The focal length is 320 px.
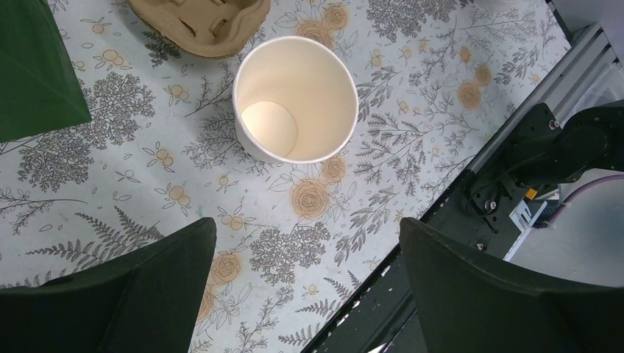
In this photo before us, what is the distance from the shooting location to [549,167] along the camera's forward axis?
36.3cm

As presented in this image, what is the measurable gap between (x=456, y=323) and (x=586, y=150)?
33.2 cm

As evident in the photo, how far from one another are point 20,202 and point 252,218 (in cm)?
18.2

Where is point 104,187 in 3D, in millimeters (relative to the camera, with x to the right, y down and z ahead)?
(-177, 6, 266)

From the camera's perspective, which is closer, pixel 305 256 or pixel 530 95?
pixel 305 256

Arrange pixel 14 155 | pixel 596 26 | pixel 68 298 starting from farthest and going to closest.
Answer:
pixel 596 26 > pixel 14 155 > pixel 68 298

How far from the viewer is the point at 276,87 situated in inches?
10.99

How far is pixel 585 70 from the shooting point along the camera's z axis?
501mm

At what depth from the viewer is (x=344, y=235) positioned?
34.0 cm

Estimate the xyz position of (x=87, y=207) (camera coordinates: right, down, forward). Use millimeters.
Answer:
(-188, 23, 261)

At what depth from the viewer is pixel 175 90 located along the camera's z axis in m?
0.29

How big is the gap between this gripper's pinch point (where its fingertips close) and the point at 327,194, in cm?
18.7

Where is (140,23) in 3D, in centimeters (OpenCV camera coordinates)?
(-15.7, -14.2, 28.4)

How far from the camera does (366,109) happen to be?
36.0 cm

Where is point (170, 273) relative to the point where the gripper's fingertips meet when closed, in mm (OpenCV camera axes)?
(-44, 11, -48)

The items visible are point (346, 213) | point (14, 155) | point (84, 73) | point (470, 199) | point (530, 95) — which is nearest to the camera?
point (14, 155)

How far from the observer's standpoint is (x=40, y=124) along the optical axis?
23.6cm

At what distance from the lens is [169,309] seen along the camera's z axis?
10.0 cm

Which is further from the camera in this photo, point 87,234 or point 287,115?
point 287,115

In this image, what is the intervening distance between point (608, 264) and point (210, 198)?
0.60 meters

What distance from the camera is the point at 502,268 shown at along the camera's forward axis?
84 millimetres

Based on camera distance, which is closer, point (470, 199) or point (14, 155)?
point (14, 155)

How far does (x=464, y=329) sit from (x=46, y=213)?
0.30 metres

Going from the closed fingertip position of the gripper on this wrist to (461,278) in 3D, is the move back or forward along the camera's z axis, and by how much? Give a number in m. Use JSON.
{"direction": "back", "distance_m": 0.060}

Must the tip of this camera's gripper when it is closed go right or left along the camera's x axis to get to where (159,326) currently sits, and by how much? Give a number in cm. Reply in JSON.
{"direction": "left", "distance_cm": 4.4}

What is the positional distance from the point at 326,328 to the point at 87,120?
29.6 cm

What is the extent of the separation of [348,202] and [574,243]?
373 mm
